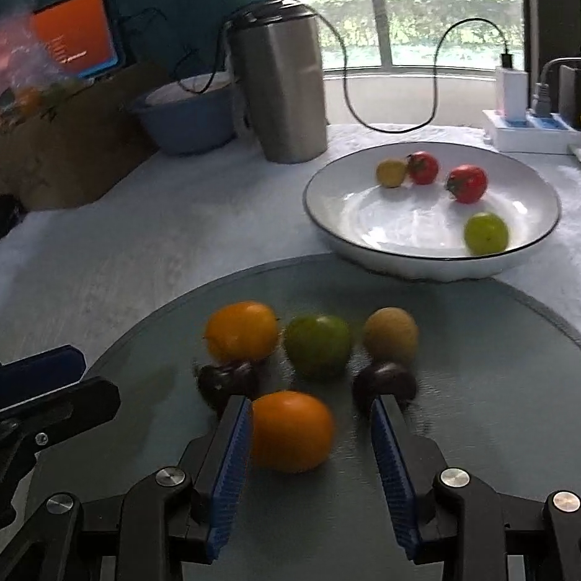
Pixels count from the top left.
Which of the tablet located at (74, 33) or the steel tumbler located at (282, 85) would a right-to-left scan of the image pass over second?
The tablet

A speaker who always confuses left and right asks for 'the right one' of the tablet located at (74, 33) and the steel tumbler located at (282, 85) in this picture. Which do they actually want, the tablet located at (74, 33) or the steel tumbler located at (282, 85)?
The tablet

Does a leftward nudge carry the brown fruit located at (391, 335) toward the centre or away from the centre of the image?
Toward the centre

